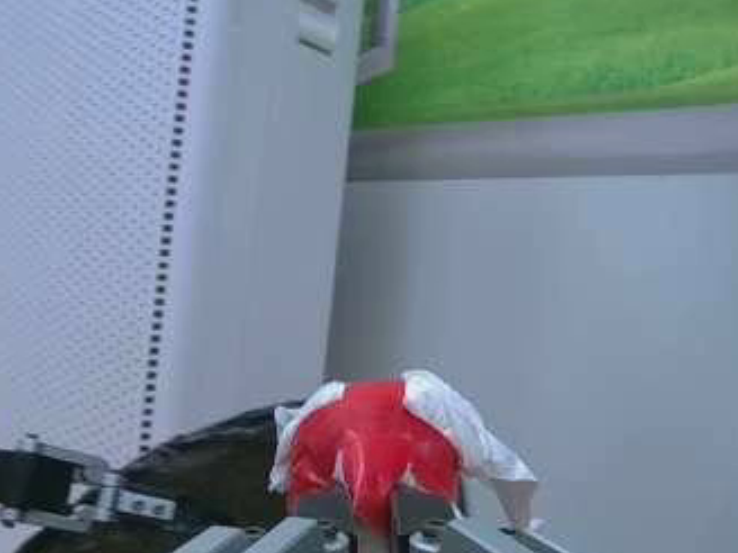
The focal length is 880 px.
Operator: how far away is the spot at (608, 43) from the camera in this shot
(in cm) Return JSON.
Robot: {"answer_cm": 120.0}
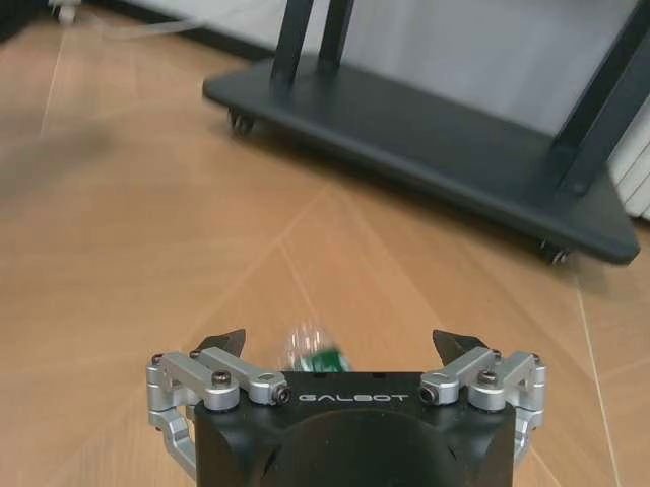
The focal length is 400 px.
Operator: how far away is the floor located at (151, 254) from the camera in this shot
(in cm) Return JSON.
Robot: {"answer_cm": 45.2}
